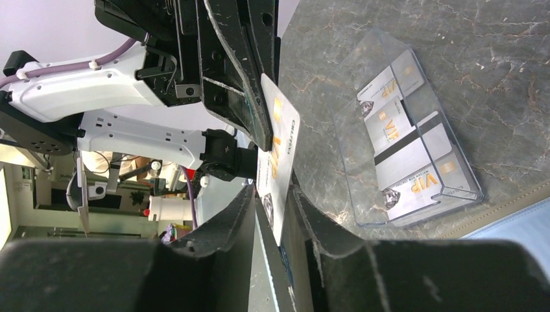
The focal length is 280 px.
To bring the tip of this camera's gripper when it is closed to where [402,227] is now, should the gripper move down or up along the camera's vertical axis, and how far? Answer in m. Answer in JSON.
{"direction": "down", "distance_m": 0.059}

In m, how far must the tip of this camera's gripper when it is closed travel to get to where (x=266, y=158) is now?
0.026

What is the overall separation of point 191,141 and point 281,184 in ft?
1.298

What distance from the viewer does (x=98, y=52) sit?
2.132ft

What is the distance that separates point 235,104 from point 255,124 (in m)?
0.037

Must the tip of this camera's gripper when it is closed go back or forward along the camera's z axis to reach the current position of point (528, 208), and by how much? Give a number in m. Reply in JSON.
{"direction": "forward", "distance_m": 0.050}

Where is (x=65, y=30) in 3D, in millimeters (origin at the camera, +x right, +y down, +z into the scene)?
(-451, -275, 602)

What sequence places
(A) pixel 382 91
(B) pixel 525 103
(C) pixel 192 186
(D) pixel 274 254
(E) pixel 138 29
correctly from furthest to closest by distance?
1. (C) pixel 192 186
2. (D) pixel 274 254
3. (A) pixel 382 91
4. (E) pixel 138 29
5. (B) pixel 525 103

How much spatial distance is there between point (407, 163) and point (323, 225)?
10.09 inches

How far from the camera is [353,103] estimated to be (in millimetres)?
404

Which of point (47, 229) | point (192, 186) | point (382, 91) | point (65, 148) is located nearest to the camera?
point (382, 91)

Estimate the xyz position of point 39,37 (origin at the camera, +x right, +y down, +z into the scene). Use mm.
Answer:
(-501, -256, 595)

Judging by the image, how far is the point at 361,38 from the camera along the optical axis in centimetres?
41.4

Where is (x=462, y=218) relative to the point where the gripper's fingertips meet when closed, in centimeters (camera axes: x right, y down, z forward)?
(17.1, 3.8, 10.1)

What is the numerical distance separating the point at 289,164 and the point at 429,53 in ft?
0.881

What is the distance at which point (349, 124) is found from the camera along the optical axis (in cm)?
40.3

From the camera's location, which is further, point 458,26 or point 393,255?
point 458,26

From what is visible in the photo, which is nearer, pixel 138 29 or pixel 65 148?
pixel 138 29

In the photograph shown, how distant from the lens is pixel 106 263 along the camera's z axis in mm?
32

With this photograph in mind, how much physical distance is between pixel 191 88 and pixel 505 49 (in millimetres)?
270

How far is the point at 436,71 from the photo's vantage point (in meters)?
0.298

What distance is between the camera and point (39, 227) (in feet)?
13.946

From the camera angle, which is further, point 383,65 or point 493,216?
point 383,65

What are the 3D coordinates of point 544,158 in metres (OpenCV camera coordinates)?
(0.203, 0.001, 0.208)

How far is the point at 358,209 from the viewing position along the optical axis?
0.360 meters

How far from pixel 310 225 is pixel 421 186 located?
0.245 m

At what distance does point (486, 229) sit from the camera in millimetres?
223
